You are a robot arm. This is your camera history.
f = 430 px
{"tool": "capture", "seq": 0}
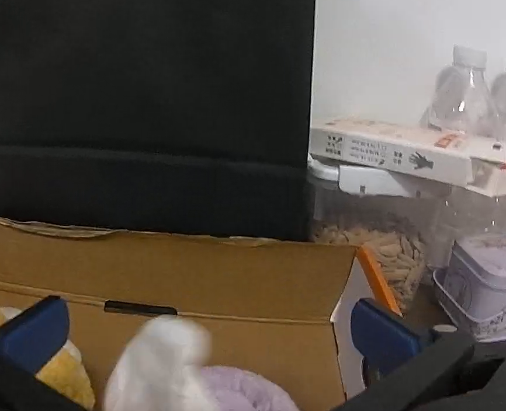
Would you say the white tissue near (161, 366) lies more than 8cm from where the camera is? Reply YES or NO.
YES

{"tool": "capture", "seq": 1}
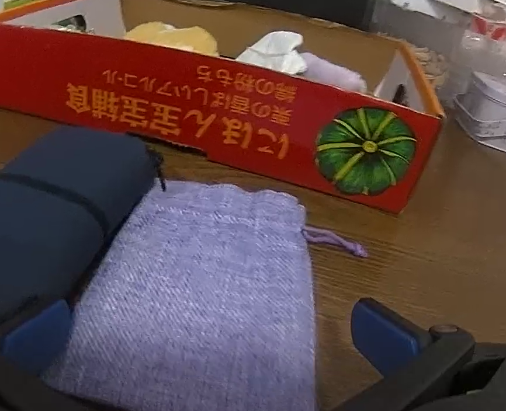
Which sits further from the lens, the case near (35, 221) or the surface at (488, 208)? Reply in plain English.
The surface at (488, 208), by depth.

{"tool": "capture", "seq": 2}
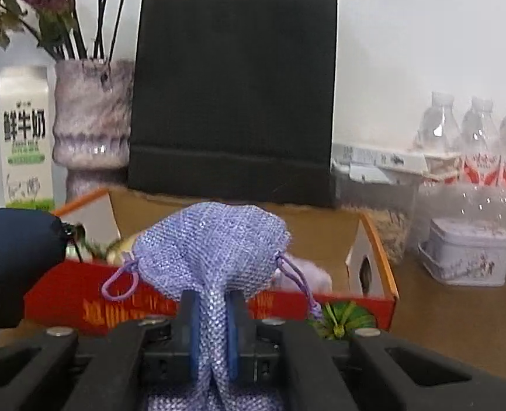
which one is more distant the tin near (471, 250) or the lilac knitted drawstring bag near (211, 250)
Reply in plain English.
The tin sits farther back.

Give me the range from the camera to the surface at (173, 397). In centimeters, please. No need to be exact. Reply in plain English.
The depth is 9cm.

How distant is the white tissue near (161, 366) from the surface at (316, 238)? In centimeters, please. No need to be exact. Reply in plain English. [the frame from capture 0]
That's roughly 17cm.

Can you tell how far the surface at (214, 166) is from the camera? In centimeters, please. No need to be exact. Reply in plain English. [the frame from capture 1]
Close to 28cm.

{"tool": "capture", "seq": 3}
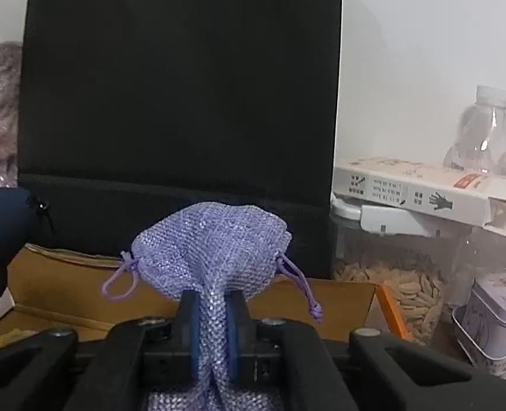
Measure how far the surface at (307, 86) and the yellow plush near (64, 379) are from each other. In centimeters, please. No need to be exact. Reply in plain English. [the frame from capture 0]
~22cm

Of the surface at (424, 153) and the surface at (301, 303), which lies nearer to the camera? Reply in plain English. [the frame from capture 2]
The surface at (301, 303) is nearer.

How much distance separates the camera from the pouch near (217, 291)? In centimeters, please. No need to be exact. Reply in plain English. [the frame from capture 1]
Close to 18cm.

